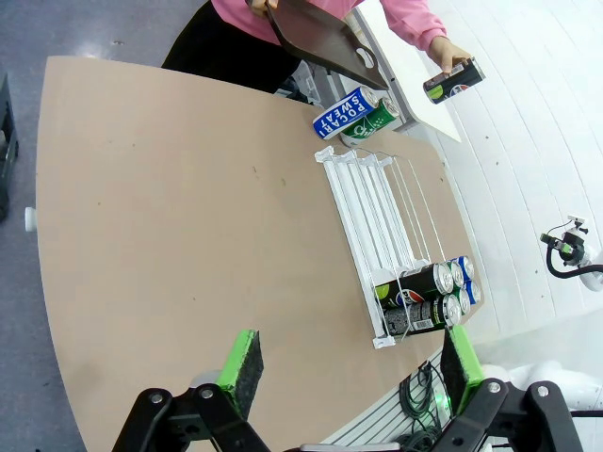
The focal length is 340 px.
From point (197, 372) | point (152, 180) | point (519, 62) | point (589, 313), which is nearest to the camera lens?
point (197, 372)

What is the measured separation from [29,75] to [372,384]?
1653 mm

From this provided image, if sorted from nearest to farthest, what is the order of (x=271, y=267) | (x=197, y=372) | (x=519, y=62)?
(x=197, y=372) → (x=271, y=267) → (x=519, y=62)

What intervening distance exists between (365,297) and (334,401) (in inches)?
7.87

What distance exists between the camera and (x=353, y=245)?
0.617 metres

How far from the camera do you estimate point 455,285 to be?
1.848 ft

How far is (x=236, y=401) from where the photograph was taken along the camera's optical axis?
0.100 meters

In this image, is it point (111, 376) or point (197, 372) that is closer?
point (111, 376)

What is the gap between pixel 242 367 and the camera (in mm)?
113

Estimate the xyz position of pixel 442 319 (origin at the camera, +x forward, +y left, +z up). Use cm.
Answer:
(50.1, -22.7, -14.4)

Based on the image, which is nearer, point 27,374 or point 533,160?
point 27,374

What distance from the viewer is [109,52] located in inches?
52.24

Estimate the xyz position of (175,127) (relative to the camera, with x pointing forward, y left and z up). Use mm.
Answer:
(443, 175, 143)

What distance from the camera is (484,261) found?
1903 mm

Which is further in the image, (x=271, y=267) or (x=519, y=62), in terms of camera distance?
(x=519, y=62)

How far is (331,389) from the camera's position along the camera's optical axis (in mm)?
480

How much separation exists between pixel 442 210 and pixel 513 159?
3.728 feet

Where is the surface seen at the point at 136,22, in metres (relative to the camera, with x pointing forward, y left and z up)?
(1.481, 0.906, 1.144)

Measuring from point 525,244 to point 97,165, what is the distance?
205.9cm

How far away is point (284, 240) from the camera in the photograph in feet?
1.688

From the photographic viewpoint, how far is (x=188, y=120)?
46.3 centimetres

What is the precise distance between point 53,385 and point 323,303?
0.974 meters

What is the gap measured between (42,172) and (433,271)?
0.560 meters
